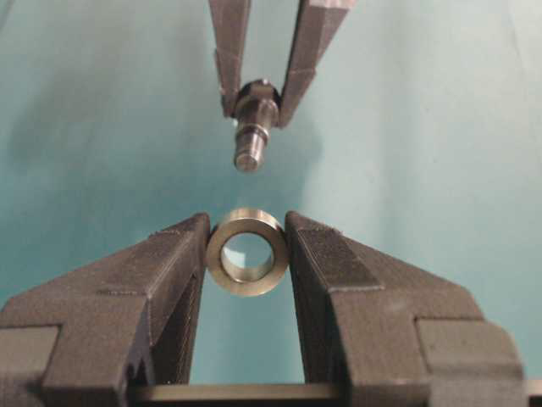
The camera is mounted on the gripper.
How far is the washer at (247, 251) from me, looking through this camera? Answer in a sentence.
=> The distance from the camera to the washer at (247, 251) is 0.266 meters.
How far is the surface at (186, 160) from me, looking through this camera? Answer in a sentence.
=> The distance from the camera to the surface at (186, 160) is 0.276 meters.
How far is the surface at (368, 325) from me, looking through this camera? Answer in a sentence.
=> The distance from the camera to the surface at (368, 325) is 0.073 meters.
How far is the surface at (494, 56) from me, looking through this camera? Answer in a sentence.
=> The distance from the camera to the surface at (494, 56) is 0.336 meters.
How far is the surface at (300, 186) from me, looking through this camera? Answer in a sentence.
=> The distance from the camera to the surface at (300, 186) is 0.282 meters.
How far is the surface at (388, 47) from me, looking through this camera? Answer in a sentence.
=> The distance from the camera to the surface at (388, 47) is 0.324 meters.
